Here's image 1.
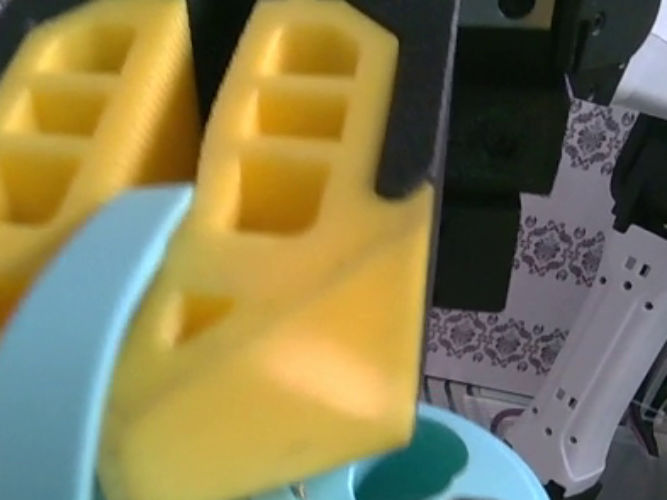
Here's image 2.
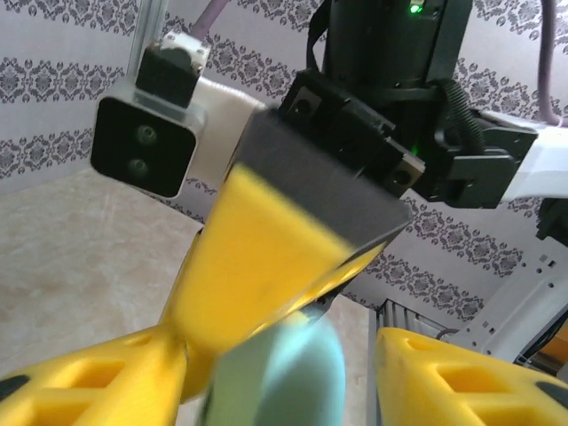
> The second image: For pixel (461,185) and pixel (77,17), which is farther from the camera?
pixel (77,17)
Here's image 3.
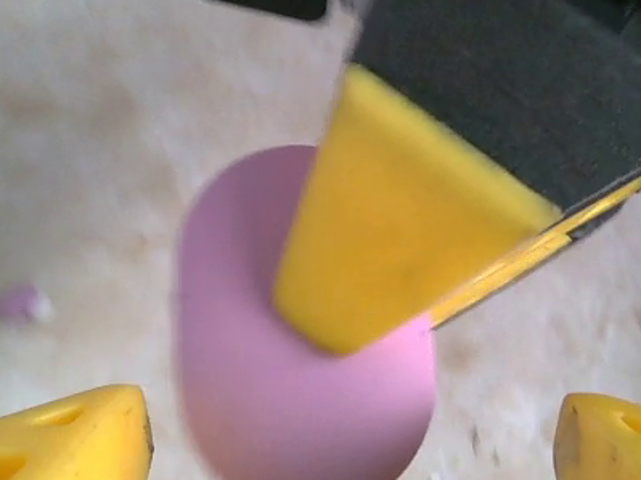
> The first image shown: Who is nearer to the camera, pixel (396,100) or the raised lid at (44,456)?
the raised lid at (44,456)
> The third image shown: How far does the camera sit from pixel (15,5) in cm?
around 48.3cm
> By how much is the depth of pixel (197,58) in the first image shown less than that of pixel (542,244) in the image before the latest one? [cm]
29.3cm
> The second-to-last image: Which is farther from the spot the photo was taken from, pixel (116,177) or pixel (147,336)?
pixel (116,177)
